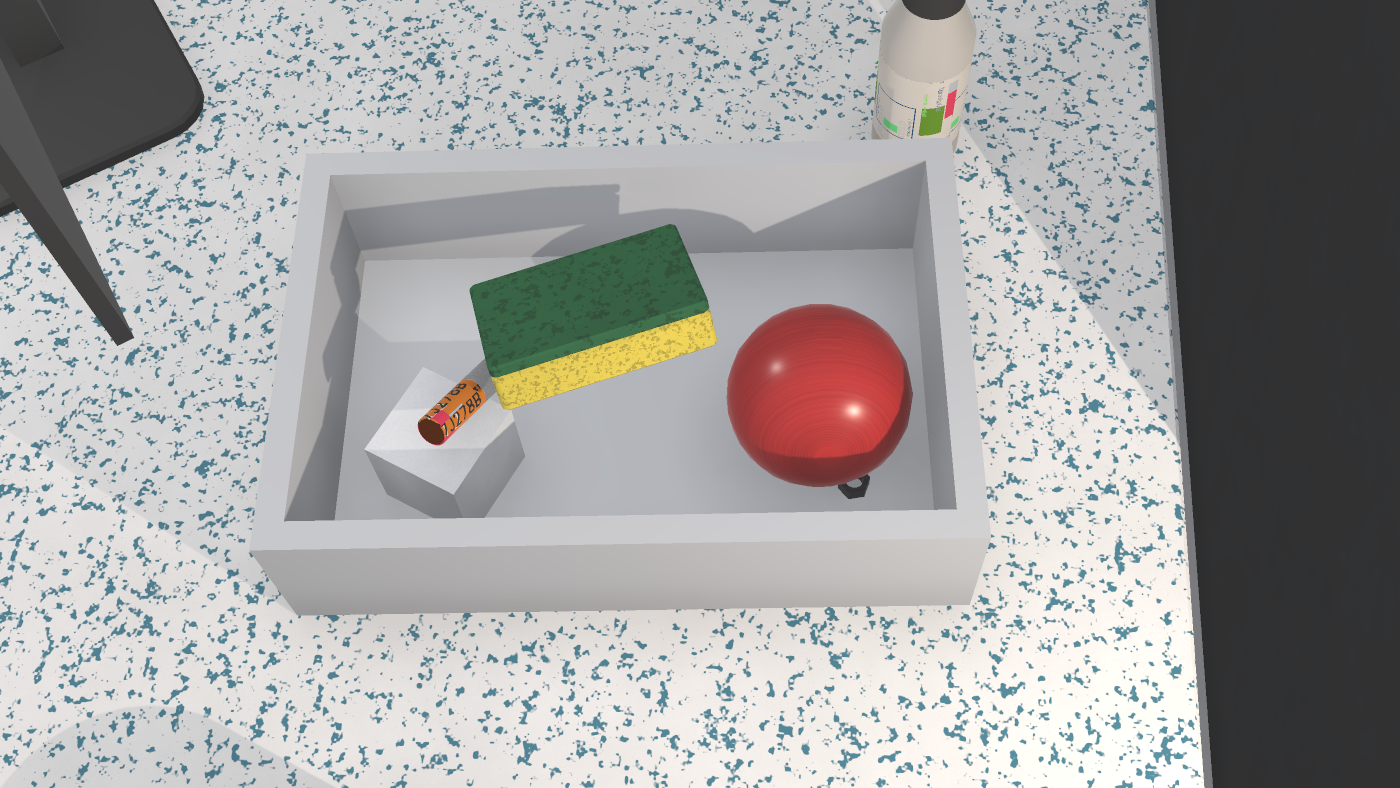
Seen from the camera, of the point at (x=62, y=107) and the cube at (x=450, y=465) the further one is the point at (x=62, y=107).
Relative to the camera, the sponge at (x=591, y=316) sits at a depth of 667 mm.
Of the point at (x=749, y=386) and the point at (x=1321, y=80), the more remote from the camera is the point at (x=1321, y=80).
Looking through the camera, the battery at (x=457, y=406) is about 673 mm away.
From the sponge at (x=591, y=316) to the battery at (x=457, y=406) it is 70 mm.
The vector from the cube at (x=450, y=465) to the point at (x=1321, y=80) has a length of 831 mm.
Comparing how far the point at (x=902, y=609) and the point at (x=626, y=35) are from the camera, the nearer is the point at (x=902, y=609).
